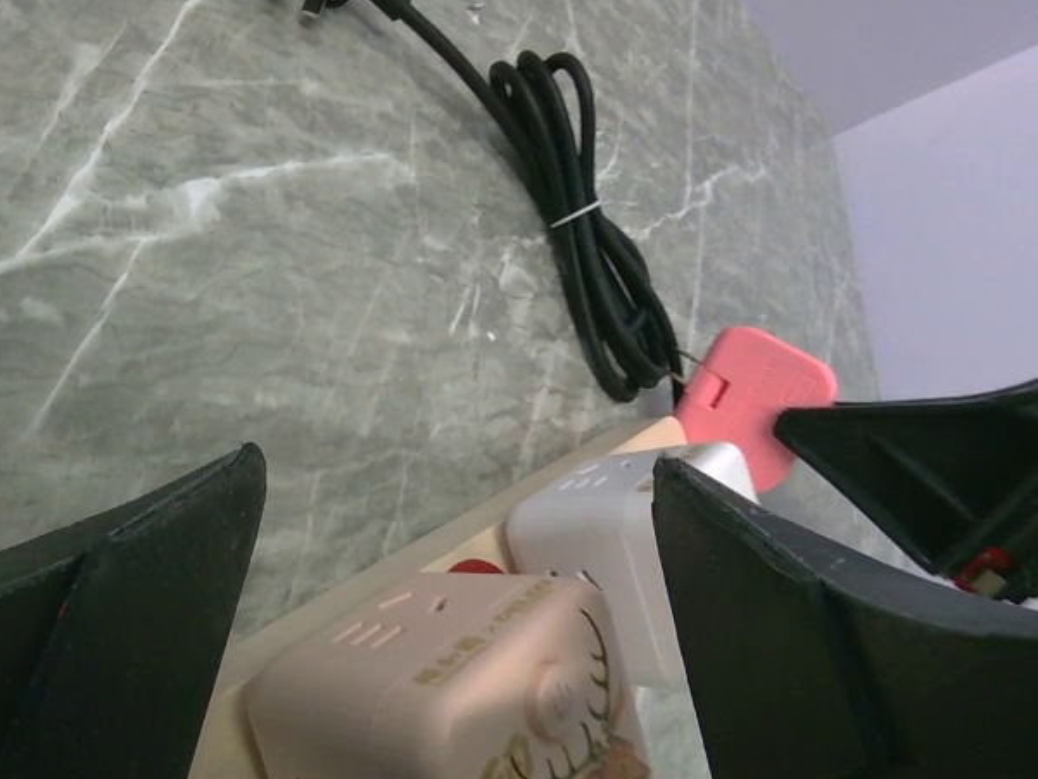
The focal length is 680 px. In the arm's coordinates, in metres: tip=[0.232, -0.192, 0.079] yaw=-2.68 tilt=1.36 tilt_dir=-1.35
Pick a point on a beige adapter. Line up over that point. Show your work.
Beige adapter: at (468, 684)
Spot straight below the gripper: (286, 506)
Error right in the image ≈ -0.016 m (measured in the arm's xy plane; from this camera angle, the point appears right of the landing spot)
Error up in the image ≈ -0.043 m
Image right, in the arm's axes = (cos(yaw), sin(yaw)) = (cos(-2.68), sin(-2.68)) = (-0.895, -0.445)
Image up, in the arm's axes = (-sin(yaw), cos(yaw)) = (0.445, -0.895)
Move = error right * image right + error up * image up = -0.016 * (-0.895, -0.445) + (-0.043) * (0.445, -0.895) = (-0.005, 0.046) m
Goal = tip + move = (0.232, -0.192) + (-0.005, 0.046) = (0.227, -0.146) m
Length of the move = sqrt((-0.005)^2 + 0.046^2) = 0.046 m
Already lined up (within 0.02 m)? 0.046 >= 0.02, so no
